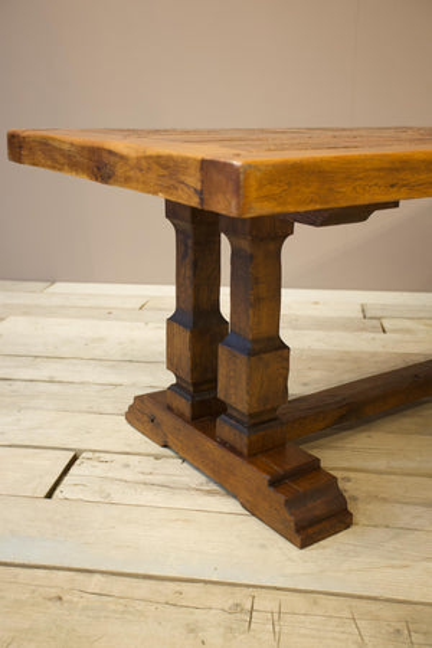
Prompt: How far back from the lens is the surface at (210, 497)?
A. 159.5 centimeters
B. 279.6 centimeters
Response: B. 279.6 centimeters

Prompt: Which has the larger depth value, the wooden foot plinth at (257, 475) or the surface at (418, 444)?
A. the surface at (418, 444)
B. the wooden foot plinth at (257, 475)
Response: A. the surface at (418, 444)

